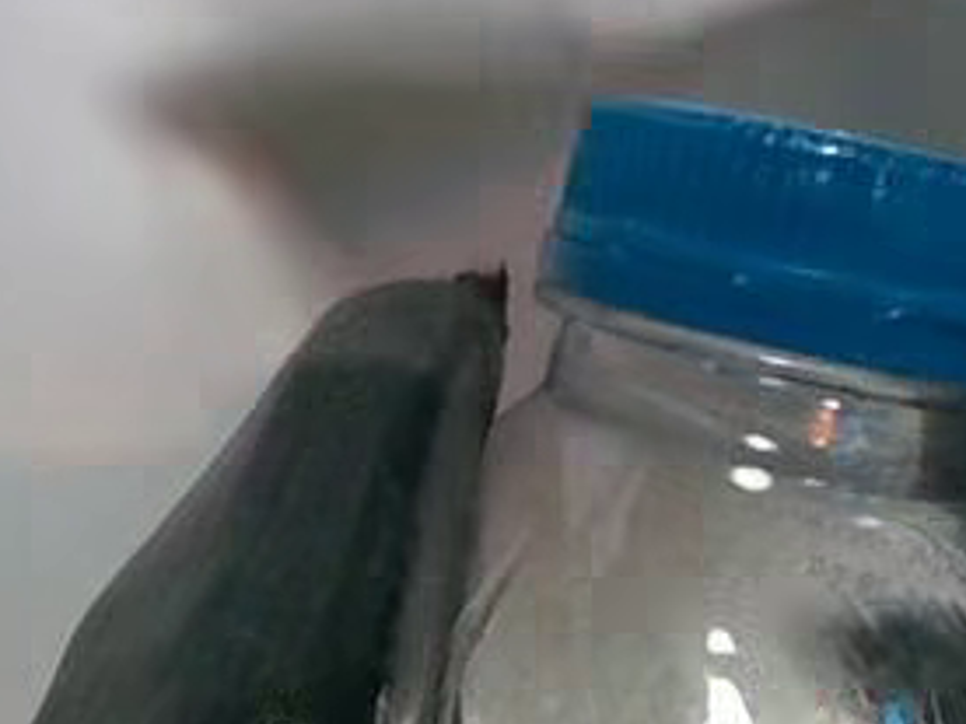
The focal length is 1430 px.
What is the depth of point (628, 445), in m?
0.087
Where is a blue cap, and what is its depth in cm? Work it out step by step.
Position in the image: (827, 246)
Opposite edges: (782, 346), (830, 135)
Size in the image = √((830 - 782)² + (346 - 135)²) = 216 px
Physical size ≈ 1.2 cm
Distance from the camera = focal length × physical size / size in the image = 1430 × 1.2 / 216 = 7.9 cm
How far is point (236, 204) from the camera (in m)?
0.167
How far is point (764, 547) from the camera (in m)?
0.085
